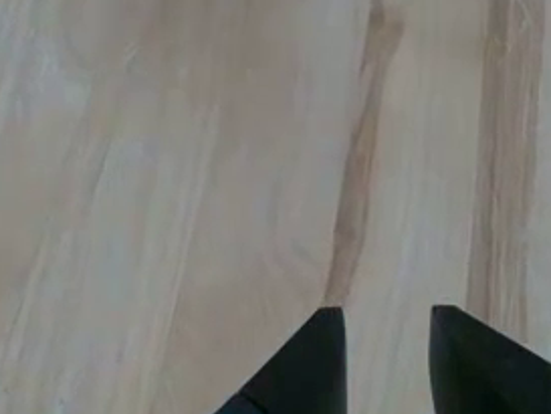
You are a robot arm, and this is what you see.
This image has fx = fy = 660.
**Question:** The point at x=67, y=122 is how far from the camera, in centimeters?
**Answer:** 22.5 cm

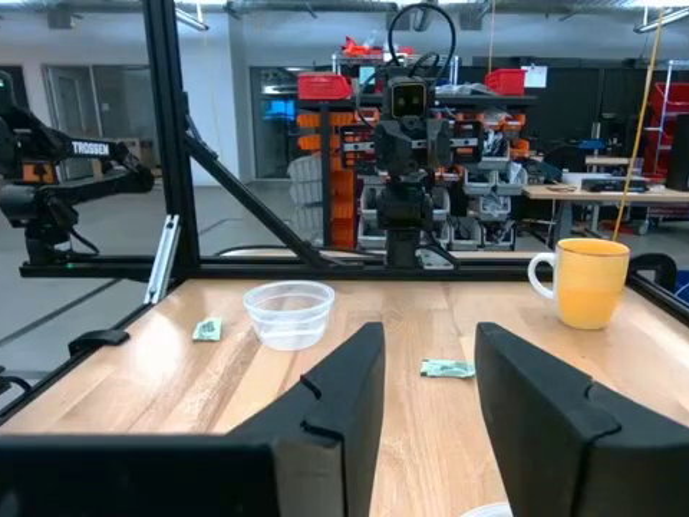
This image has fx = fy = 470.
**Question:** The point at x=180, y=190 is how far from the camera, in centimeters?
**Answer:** 73.3 cm

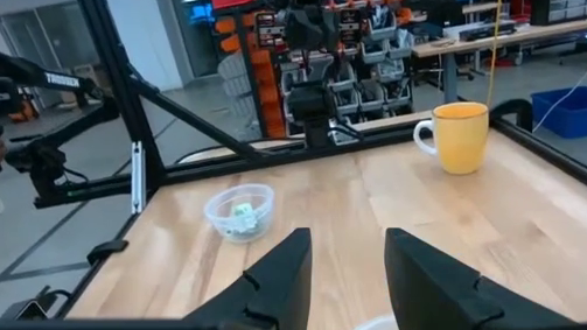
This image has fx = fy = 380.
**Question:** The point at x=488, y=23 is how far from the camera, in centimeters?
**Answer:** 221.3 cm

